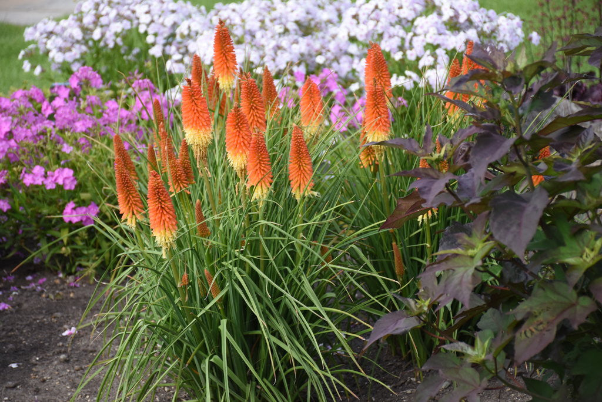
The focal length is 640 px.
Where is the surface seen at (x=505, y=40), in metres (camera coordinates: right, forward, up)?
(2.41, 7.54, 1.89)

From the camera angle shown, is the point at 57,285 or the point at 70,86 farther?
the point at 70,86

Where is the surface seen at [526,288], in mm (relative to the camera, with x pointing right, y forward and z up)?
(702, 1995, -273)

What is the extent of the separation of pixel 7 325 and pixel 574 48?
3.77m

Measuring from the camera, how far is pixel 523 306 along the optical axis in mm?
1632

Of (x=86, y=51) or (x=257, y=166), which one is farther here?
(x=86, y=51)

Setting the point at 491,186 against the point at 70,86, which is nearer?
the point at 491,186

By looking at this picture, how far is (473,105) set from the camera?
2.04m

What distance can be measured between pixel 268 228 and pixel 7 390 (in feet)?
5.97

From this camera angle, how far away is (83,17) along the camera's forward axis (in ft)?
27.7

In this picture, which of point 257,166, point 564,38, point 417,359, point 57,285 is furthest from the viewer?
point 564,38

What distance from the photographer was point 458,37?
695 cm

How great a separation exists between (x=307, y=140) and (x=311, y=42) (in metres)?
4.31

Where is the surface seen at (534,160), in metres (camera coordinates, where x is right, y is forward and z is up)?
(0.79, 2.16, 0.14)

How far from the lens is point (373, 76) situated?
119 inches

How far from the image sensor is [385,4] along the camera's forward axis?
7.50m

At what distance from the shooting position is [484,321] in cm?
199

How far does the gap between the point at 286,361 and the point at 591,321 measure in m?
1.36

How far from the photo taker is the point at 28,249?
15.6 ft

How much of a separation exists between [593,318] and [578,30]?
22.2 ft

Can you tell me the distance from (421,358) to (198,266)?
1.23 meters

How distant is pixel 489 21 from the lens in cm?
777

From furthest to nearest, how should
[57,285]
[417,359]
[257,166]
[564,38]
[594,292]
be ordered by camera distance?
[564,38]
[57,285]
[417,359]
[257,166]
[594,292]
